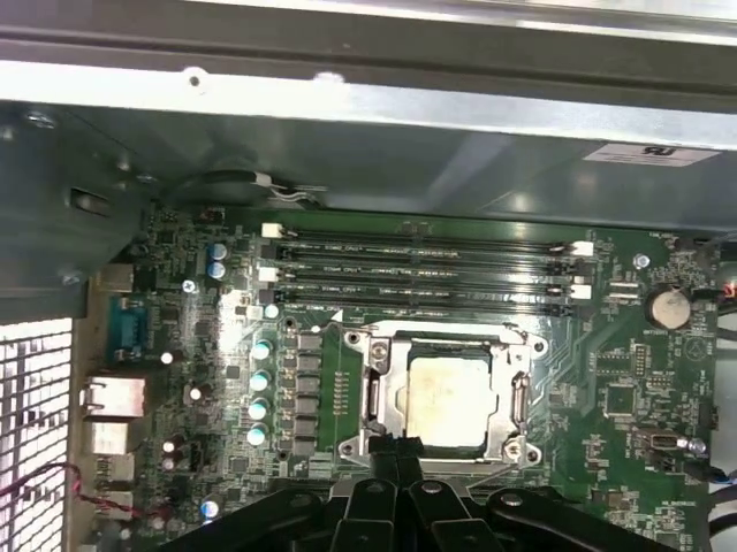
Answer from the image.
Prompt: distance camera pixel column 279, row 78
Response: 7.9 centimetres

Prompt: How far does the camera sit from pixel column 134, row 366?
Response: 21.4 centimetres

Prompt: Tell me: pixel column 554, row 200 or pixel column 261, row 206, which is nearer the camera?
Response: pixel column 554, row 200

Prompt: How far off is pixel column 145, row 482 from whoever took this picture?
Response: 22.4 centimetres

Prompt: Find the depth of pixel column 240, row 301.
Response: 22.8 centimetres

